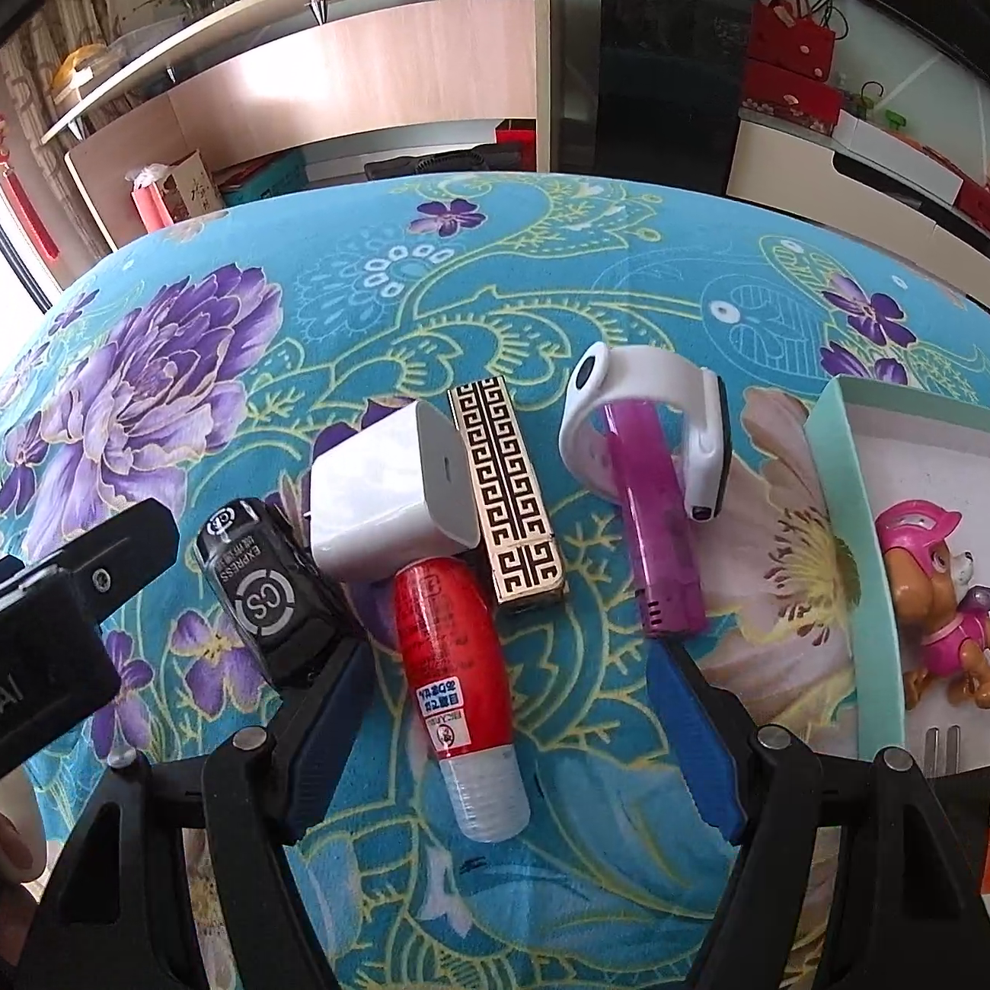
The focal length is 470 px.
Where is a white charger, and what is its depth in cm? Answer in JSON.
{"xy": [392, 499], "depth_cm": 11.7}
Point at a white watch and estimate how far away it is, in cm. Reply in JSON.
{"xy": [608, 376], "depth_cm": 11.0}
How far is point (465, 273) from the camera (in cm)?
19.9
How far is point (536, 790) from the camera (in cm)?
11.1
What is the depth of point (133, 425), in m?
0.18
